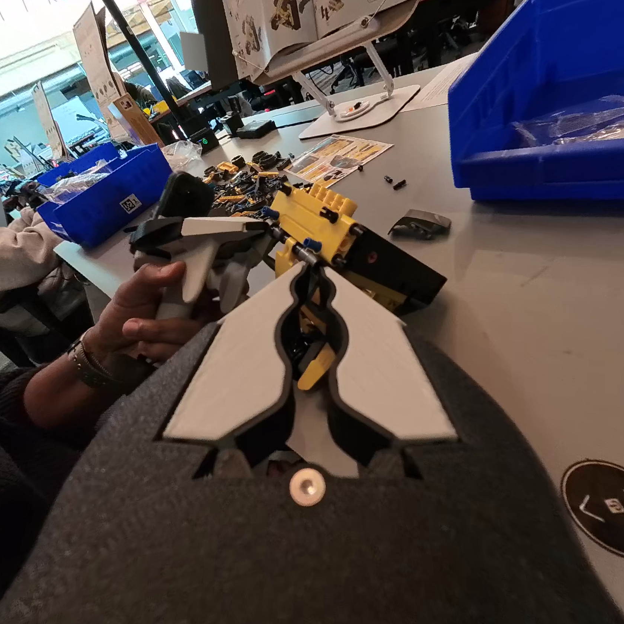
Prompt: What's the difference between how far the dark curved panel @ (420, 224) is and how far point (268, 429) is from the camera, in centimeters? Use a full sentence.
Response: Relative to the camera, the dark curved panel @ (420, 224) is deeper than point (268, 429) by 20.4 cm.

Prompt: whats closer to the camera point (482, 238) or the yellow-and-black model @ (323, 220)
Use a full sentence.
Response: Comparing how far point (482, 238) and the yellow-and-black model @ (323, 220) are from the camera, the nearer is the yellow-and-black model @ (323, 220).

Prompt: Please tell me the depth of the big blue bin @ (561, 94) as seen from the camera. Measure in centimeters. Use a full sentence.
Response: Looking through the camera, the big blue bin @ (561, 94) is about 34.8 cm away.

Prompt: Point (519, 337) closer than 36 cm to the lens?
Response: yes

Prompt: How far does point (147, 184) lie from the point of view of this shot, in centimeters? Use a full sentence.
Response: The picture puts point (147, 184) at a depth of 72.1 cm.

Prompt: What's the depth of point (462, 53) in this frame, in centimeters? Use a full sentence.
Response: From where the picture was taken, point (462, 53) is about 290.6 cm away.

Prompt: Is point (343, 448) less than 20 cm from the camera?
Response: yes

